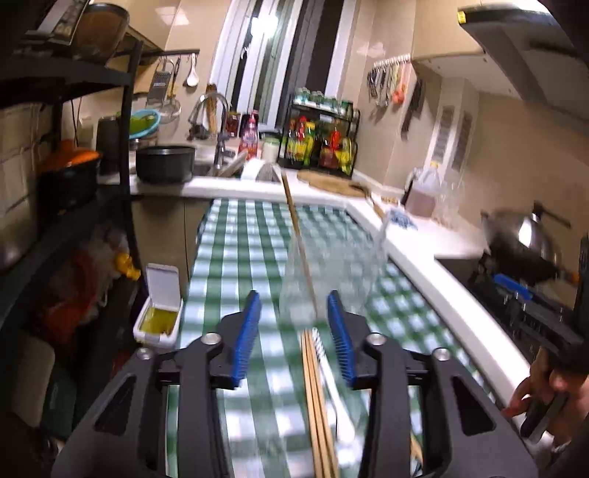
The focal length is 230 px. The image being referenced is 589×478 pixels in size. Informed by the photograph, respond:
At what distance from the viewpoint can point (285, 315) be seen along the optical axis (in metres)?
0.344

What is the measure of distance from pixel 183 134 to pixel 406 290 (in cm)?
127.8

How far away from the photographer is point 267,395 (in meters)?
0.228

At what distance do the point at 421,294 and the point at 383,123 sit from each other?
846mm

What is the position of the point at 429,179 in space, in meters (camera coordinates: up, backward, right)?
(0.250, -0.806, 0.564)

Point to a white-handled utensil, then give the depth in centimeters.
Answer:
[333,386], 24.8 centimeters

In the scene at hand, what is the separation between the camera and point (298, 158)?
1128 mm

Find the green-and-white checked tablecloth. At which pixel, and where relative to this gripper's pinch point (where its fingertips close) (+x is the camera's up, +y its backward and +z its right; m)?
(239, 250), offset (0.009, -0.371, -0.124)

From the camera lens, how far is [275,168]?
1.120 meters

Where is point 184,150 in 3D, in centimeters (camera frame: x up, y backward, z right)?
(28.3, -62.5, -35.2)

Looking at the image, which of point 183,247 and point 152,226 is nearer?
point 152,226

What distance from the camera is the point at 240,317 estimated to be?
0.092 m

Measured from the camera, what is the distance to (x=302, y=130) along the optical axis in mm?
1082

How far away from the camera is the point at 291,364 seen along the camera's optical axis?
275mm

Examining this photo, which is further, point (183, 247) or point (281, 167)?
point (281, 167)

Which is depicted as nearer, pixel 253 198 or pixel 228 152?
pixel 253 198

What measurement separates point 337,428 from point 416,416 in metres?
0.124

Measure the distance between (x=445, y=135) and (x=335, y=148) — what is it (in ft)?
1.928

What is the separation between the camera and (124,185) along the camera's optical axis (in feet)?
1.932
